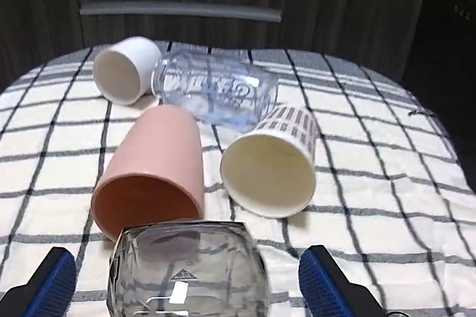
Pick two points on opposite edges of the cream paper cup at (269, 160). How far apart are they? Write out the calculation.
Actual size: about 6.9 cm
Edge pixels: (222, 157), (315, 163)
Size in pixels = sqrt((315 - 222)^2 + (163 - 157)^2) = 93 px
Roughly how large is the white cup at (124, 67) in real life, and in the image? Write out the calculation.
Actual size: about 8.1 cm
Edge pixels: (113, 103), (134, 36)
Size in pixels = sqrt((134 - 113)^2 + (103 - 36)^2) = 70 px
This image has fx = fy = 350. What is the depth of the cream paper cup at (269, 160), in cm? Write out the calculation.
Distance from the camera = focal length * actual size / size in pixels = 350 * 6.9 / 93 = 26.0 cm
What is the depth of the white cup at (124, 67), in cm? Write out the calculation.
Distance from the camera = focal length * actual size / size in pixels = 350 * 8.1 / 70 = 40.5 cm
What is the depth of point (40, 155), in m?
0.323
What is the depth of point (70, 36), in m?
1.004
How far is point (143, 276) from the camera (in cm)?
13.0
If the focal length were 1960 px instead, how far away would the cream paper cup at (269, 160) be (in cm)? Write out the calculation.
Distance from the camera = focal length * actual size / size in pixels = 1960 * 6.9 / 93 = 145.4 cm
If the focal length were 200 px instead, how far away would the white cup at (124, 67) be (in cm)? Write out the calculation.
Distance from the camera = focal length * actual size / size in pixels = 200 * 8.1 / 70 = 23.1 cm
